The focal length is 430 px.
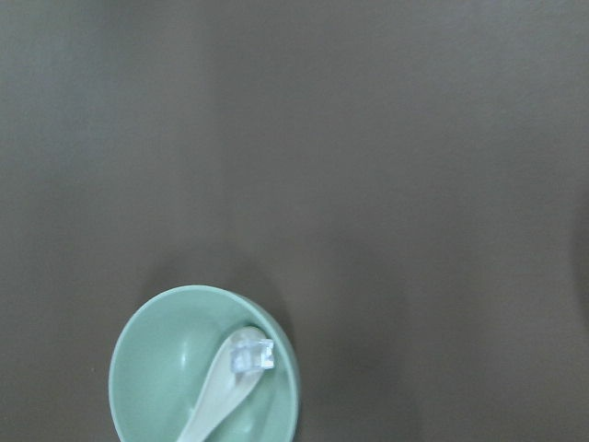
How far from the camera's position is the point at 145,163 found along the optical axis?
35.8cm

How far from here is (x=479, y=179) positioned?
0.903 ft

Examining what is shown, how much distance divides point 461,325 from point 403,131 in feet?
0.440

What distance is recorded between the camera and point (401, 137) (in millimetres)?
293

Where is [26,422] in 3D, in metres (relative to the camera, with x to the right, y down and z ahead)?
(-0.242, 0.182, 0.380)

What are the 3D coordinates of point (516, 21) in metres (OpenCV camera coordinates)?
(0.143, -0.128, 0.275)

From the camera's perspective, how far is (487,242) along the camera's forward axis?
271 mm

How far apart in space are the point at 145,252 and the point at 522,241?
27.9 centimetres

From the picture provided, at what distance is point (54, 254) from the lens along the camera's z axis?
1.252ft

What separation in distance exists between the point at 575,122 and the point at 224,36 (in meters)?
0.259

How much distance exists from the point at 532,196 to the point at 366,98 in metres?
0.126

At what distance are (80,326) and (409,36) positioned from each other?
35.1 cm

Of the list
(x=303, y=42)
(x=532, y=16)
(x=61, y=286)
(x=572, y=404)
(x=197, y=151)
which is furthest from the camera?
(x=61, y=286)

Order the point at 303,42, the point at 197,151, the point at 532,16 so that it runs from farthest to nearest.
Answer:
1. the point at 197,151
2. the point at 303,42
3. the point at 532,16

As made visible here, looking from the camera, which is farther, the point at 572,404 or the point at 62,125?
the point at 62,125

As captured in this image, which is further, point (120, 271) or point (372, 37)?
point (120, 271)

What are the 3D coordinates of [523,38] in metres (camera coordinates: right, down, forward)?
(0.146, -0.117, 0.273)

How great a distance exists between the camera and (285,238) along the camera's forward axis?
0.313 m

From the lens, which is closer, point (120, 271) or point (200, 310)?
point (200, 310)

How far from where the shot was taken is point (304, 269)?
12.08 inches

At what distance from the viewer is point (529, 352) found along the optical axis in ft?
0.851

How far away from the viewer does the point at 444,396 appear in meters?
0.272

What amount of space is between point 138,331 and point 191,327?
3.9cm
